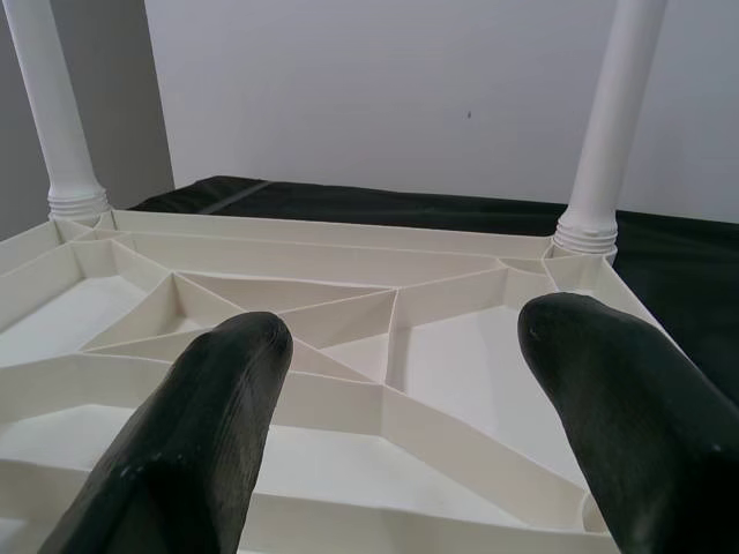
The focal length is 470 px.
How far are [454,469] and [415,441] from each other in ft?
0.071

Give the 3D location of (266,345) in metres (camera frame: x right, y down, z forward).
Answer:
(-0.019, 0.014, 0.088)

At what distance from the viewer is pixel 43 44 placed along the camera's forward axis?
0.361 m

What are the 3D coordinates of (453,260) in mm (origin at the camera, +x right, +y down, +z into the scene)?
(63, -8, 336)

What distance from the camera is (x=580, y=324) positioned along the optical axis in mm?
82

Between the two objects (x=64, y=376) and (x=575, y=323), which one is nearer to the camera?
(x=575, y=323)

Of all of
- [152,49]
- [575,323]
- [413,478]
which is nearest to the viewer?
[575,323]

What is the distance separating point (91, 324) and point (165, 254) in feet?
0.282

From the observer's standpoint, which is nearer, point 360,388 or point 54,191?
point 360,388

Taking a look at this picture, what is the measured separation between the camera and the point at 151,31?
25.99 inches

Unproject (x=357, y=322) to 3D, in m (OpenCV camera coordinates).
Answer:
(-0.005, 0.033, 0.296)

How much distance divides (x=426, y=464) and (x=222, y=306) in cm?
16.3

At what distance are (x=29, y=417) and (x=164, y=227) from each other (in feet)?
0.672

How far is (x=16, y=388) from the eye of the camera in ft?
0.749

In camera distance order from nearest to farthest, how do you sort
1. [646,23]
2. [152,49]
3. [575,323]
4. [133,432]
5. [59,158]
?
[133,432] < [575,323] < [646,23] < [59,158] < [152,49]

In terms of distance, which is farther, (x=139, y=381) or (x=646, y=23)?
(x=646, y=23)

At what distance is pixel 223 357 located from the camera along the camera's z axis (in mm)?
74

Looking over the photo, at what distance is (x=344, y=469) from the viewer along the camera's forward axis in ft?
0.693

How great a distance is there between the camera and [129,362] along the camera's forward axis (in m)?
0.235

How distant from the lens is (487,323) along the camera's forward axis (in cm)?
31.4

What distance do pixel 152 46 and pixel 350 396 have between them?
65.5cm

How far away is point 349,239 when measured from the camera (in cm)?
37.1

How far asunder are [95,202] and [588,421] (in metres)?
0.443
